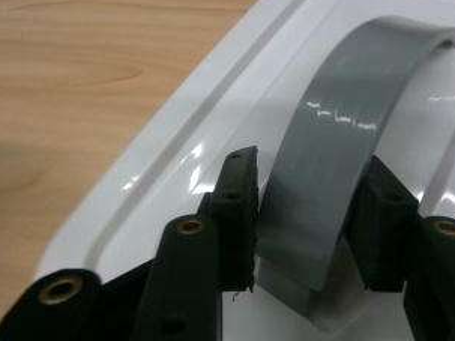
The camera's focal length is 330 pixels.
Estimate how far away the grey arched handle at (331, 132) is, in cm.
8.3
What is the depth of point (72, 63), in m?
0.176
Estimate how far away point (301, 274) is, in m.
0.085
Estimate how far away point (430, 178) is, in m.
0.124
